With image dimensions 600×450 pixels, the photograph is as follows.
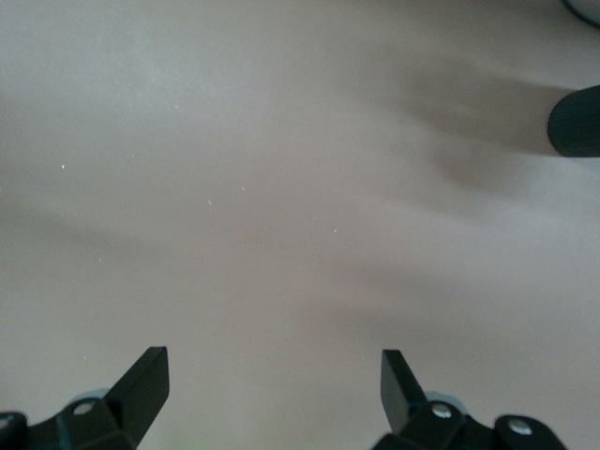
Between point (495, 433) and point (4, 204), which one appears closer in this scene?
point (495, 433)

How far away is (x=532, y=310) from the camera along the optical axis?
580mm

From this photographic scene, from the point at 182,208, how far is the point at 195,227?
3.4cm

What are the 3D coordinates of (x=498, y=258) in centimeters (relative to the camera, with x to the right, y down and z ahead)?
(30.5, 5.0, 56.2)

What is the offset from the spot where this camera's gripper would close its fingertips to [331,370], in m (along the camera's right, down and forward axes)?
(0.059, 0.178, 0.432)

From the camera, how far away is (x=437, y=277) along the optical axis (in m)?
0.567

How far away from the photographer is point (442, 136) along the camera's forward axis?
0.526m

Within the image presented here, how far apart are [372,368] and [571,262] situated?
0.356 meters

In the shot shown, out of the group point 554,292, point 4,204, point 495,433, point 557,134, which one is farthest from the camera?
point 554,292

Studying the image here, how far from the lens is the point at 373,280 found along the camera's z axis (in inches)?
22.33

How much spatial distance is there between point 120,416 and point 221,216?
0.443 meters

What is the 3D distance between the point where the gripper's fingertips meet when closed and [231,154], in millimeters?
410

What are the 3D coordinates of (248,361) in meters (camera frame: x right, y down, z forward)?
(-0.087, 0.221, 0.592)

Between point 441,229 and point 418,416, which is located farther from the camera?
point 441,229

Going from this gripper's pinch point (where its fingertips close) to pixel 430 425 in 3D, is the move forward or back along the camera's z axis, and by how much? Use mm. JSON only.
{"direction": "back", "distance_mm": 65}

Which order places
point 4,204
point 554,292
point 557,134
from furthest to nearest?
point 554,292, point 4,204, point 557,134

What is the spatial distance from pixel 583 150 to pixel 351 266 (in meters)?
0.348

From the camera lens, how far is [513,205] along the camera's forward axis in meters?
0.547

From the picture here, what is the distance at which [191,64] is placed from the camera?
0.504 meters

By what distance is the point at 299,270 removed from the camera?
0.563m

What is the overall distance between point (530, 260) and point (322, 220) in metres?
0.333

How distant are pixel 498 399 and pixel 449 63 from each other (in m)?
0.549

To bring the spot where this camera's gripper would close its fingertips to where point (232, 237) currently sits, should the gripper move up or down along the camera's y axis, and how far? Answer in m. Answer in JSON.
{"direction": "up", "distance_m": 0.043}

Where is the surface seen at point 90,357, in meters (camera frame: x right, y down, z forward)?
(-0.346, 0.215, 0.587)

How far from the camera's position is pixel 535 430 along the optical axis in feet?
0.305

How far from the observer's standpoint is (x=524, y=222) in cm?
55.2

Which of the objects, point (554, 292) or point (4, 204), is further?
point (554, 292)
